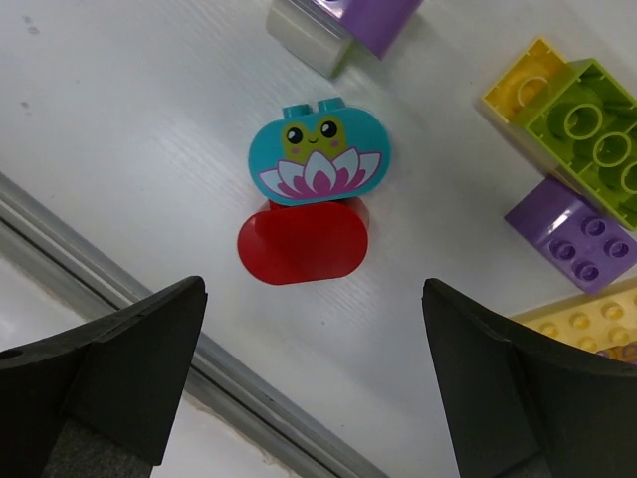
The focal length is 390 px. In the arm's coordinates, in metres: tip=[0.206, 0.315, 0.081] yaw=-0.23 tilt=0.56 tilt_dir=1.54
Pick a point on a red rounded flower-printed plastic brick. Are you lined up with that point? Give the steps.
Red rounded flower-printed plastic brick: pixel (309, 243)
Spot straight below the gripper: (325, 251)
Gap right in the image ≈ -0.007 m
Gap up in the image ≈ 0.004 m
Image right, in the arm's axes = (cos(yaw), sin(yaw)) = (cos(-0.23), sin(-0.23)) = (0.974, -0.228)
Image up, in the arm's axes = (-sin(yaw), cos(yaw)) = (0.228, 0.974)
Move = gap right · image right + gap up · image up = -0.007 · (0.974, -0.228) + 0.004 · (0.228, 0.974) = (-0.006, 0.005) m
New position = tip + move = (0.206, 0.315) + (-0.006, 0.005) = (0.200, 0.320) m
Distance to move = √((-0.006)² + 0.005²) = 0.008 m
Lined up (within 0.02 m)? 0.008 < 0.02, so yes
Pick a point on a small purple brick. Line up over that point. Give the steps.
Small purple brick: pixel (582, 241)
Spot straight below the gripper: (325, 251)
Gap right in the image ≈ 0.120 m
Gap up in the image ≈ 0.006 m
Image right, in the arm's axes = (cos(yaw), sin(yaw)) = (cos(-0.23), sin(-0.23)) = (0.974, -0.228)
Image up, in the arm's axes = (-sin(yaw), cos(yaw)) = (0.228, 0.974)
Move = gap right · image right + gap up · image up = 0.120 · (0.974, -0.228) + 0.006 · (0.228, 0.974) = (0.118, -0.022) m
New position = tip + move = (0.206, 0.315) + (0.118, -0.022) = (0.324, 0.293) m
Distance to move = √(0.118² + (-0.022)²) = 0.120 m
Lined up already (within 0.02 m)? 0.120 ≥ 0.02, so no
